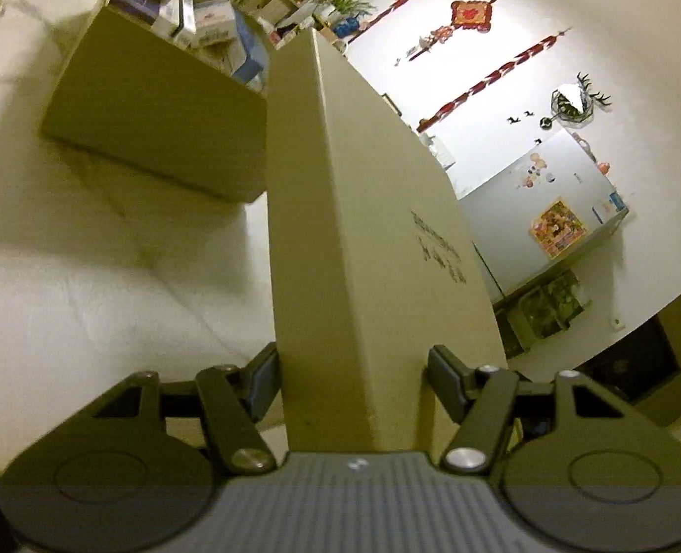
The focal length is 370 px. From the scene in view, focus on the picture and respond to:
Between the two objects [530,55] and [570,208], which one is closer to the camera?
[570,208]

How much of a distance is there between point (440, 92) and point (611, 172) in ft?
4.306

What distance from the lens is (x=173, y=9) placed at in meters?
0.280

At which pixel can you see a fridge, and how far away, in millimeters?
(553, 217), 1340 millimeters

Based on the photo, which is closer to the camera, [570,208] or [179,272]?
[179,272]

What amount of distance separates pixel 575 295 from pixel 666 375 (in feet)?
4.870

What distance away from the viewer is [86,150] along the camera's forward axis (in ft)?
0.695

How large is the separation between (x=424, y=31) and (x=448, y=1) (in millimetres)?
394

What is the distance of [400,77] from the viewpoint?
99.95 inches

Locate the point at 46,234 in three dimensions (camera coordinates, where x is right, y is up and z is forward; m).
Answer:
(-0.170, 0.022, 0.161)

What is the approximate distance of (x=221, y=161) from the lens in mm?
288

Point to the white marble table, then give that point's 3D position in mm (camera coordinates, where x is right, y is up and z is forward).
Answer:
[59, 281], at (-153, -4, 157)

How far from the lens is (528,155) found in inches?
56.06

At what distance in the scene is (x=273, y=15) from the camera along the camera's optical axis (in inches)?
135.05

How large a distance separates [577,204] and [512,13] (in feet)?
6.122

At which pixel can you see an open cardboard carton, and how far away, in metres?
(157,123), 0.223 metres

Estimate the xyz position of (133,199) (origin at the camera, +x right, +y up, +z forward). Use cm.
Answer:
(-15.4, 5.5, 23.7)

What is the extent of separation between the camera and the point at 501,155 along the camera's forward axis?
2.014m

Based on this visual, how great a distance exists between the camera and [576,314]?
5.069 feet

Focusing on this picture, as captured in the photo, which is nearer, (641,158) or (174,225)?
(174,225)
